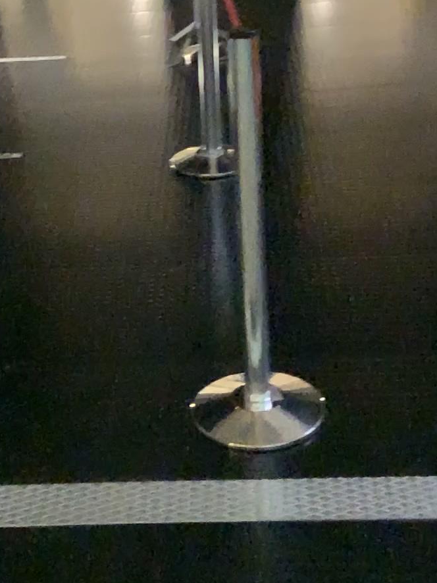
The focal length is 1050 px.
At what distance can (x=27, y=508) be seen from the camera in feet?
8.04

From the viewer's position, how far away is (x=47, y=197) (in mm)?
4103

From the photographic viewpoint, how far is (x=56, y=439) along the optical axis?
8.85ft

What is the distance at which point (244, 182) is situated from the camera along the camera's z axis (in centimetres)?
246

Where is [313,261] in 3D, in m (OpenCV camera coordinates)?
(0.32, -0.10, 3.50)

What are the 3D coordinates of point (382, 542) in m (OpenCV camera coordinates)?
(0.36, 0.55, 2.31)

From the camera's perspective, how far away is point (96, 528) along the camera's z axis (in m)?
2.40

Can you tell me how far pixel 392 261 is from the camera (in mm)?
3479

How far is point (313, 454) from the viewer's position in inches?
102

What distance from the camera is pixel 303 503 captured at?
7.98ft

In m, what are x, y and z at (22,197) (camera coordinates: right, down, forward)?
(-0.78, -0.37, 4.13)

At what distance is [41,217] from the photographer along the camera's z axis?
3947 millimetres
